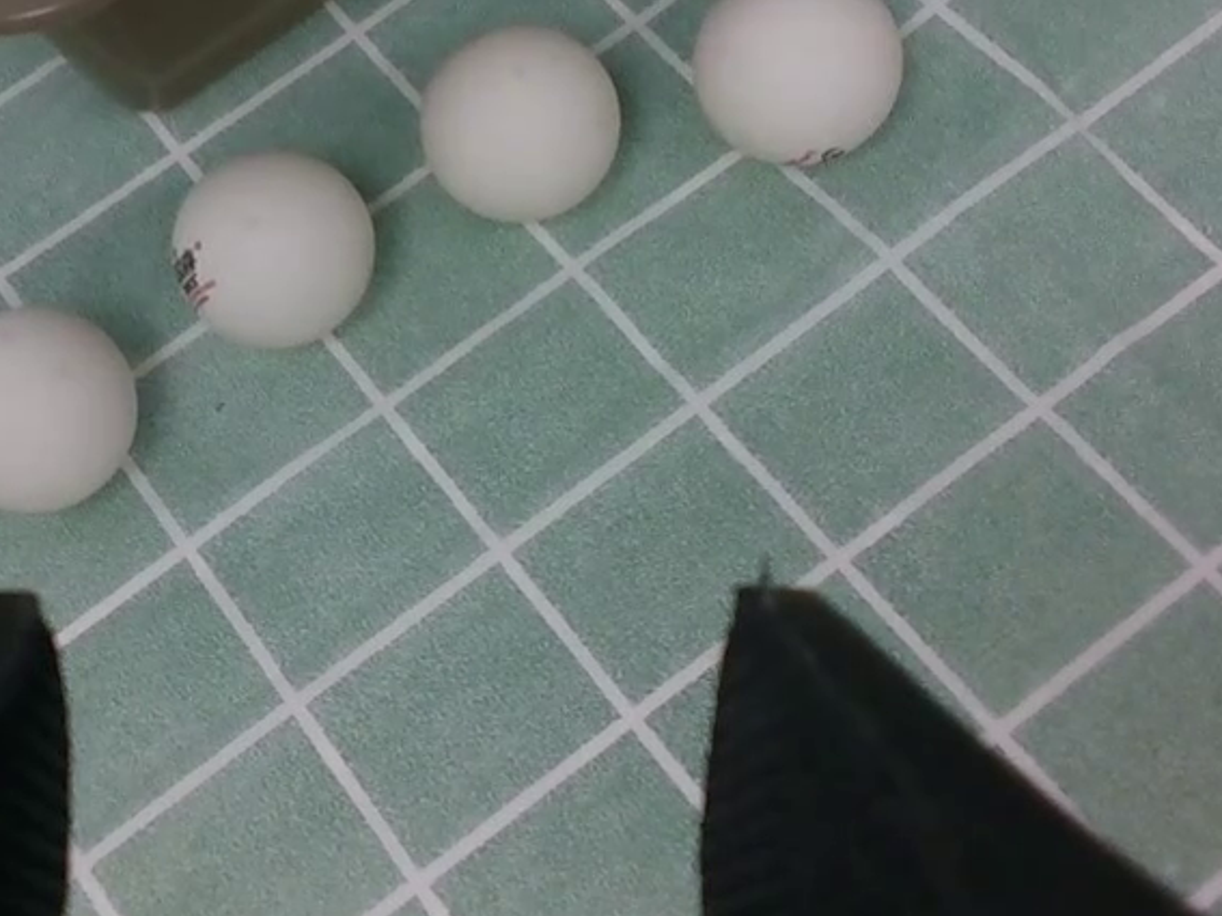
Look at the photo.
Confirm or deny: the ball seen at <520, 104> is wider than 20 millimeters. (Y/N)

Y

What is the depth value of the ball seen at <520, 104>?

About 0.376 meters from the camera.

